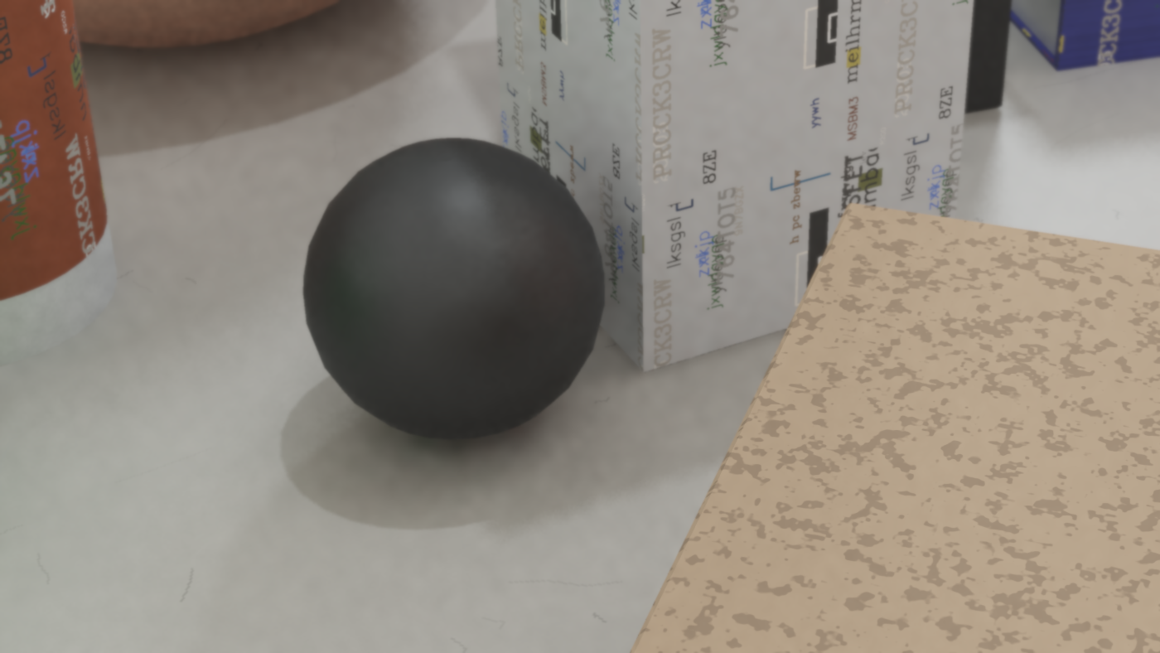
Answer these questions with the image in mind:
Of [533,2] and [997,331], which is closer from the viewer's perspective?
[997,331]

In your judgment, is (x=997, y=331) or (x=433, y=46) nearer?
(x=997, y=331)

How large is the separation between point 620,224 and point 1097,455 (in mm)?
165

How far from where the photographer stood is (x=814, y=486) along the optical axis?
11.05 inches

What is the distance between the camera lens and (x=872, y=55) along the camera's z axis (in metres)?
0.430

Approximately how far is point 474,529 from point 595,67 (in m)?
0.091

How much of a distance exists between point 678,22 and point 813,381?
123 mm

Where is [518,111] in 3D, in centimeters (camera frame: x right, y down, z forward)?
(-1.3, -4.5, 46.8)

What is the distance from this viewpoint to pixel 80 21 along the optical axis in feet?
1.754

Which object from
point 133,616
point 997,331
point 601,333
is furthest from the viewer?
point 601,333

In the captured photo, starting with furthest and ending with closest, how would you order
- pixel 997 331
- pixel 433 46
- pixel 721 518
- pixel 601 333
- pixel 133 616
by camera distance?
1. pixel 433 46
2. pixel 601 333
3. pixel 133 616
4. pixel 997 331
5. pixel 721 518

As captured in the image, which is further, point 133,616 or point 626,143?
point 626,143

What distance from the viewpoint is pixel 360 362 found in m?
0.401

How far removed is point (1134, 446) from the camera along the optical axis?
28.6cm

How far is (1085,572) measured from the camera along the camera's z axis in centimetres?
26.6

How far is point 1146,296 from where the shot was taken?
315mm

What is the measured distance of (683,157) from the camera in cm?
42.1

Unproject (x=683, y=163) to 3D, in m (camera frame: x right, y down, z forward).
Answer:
(0.020, -0.031, 0.422)

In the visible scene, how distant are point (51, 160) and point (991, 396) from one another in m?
0.219

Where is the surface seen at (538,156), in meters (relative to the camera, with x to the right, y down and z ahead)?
(-0.009, -0.036, 0.464)

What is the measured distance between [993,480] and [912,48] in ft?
0.557

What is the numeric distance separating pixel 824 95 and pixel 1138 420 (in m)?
0.152

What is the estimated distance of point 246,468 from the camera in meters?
0.422
